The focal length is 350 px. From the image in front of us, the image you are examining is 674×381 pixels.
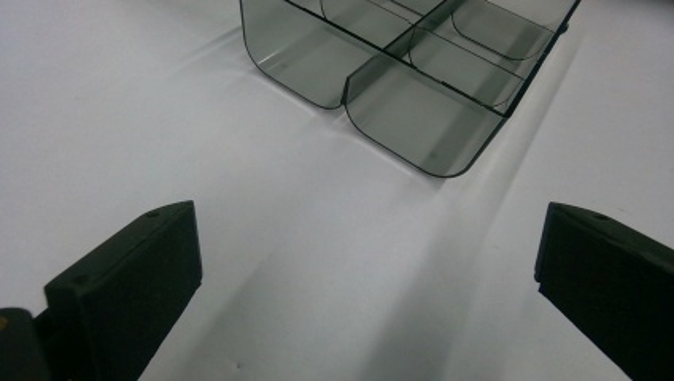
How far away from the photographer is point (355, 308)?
0.120 m

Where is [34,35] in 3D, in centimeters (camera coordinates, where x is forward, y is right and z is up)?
(17.3, -15.3, 7.8)

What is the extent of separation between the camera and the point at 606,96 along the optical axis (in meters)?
0.214

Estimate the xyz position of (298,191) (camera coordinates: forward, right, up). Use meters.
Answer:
(0.143, -0.016, 0.000)

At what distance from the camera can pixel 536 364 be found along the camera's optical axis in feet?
0.385

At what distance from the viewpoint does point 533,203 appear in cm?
15.7

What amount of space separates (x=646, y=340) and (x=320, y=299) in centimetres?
8.6

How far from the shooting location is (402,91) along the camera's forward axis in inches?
7.39

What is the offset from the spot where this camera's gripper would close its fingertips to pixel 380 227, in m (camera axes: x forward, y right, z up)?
(0.026, 0.008, -0.007)

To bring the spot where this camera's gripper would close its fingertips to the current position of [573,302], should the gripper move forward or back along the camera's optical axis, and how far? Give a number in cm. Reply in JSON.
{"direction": "back", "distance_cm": 4.0}

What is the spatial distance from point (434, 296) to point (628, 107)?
0.189 m

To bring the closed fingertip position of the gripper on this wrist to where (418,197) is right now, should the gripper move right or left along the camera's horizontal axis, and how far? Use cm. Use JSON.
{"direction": "right", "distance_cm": 2.6}

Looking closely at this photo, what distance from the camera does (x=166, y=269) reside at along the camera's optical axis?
73 mm

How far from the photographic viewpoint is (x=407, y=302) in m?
0.124

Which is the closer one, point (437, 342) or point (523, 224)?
point (437, 342)

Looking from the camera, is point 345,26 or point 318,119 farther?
point 345,26

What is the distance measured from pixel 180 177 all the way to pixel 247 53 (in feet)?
0.282

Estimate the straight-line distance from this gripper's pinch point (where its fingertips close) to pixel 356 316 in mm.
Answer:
36

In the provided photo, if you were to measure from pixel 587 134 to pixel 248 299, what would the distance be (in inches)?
7.75

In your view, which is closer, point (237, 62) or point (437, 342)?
point (437, 342)

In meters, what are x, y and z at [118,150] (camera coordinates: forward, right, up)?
(0.142, -0.091, 0.017)

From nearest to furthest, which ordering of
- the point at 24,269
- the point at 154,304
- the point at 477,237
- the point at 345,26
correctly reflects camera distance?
the point at 154,304
the point at 24,269
the point at 477,237
the point at 345,26

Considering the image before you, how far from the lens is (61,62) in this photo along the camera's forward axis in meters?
0.165

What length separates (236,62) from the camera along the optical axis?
0.597 feet

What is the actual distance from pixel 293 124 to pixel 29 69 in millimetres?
125

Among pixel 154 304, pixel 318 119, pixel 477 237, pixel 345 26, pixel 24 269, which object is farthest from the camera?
pixel 345 26

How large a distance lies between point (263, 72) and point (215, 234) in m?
0.092
